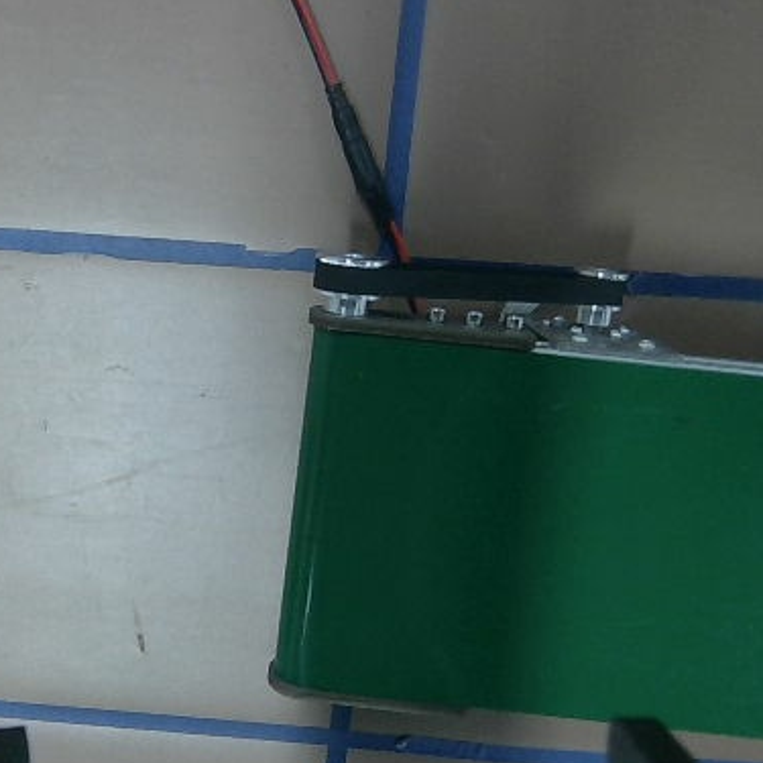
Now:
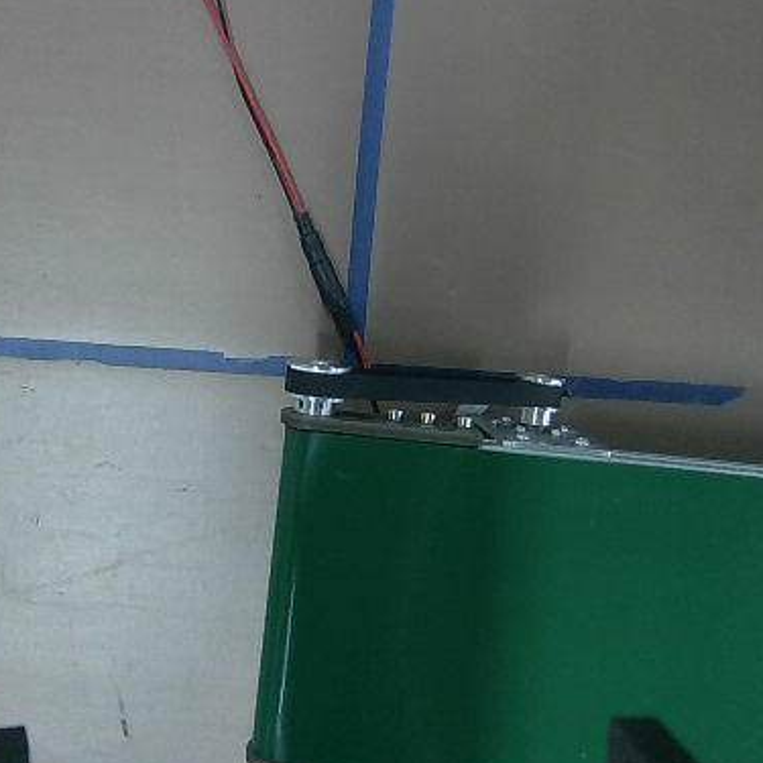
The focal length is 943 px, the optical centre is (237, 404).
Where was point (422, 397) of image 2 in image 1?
[466, 295]
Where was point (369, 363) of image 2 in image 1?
[407, 256]
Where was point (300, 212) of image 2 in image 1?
[332, 83]
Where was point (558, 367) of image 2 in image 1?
[619, 260]
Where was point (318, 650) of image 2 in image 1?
[347, 569]
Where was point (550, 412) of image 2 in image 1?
[610, 310]
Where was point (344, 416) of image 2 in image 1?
[380, 315]
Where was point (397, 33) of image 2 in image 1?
out of view
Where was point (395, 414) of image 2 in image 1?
[437, 313]
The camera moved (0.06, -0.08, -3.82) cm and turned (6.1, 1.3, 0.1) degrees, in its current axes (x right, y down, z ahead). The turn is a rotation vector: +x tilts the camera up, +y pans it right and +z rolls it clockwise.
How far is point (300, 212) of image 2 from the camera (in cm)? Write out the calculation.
In image 1: (332, 83)
Lens distortion: small
Corrected for the turn = (332, 83) rotated by (-6.1, -1.3, -0.1) degrees = (307, 192)
Parallax in y = 192 - 212 = -20 px
Pixels from centre = 192 - 404 = -212 px
Depth = (focal length · move down - pixels from centre · move ahead) / parallax = (943 · (-0.08) - (-212) · (-3.82)) / (-20) = (-75.44 - 809.84) / (-20) = -885.28 / (-20) = 44.3 cm
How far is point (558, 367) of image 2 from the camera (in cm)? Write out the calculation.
In image 1: (619, 260)
Lens distortion: small
Corrected for the turn = (619, 260) rotated by (-6.1, -1.3, -0.1) degrees = (590, 362)
Parallax in x = 590 - 558 = 32 px
Pixels from centre = 590 - 237 = 353 px
Depth = (focal length · move right - pixels from centre · move ahead) / parallax = (943 · 0.06 - 353 · (-3.82)) / 32 = (56.58 - (-1348.46)) / 32 = 1405.04 / 32 = 43.9 cm
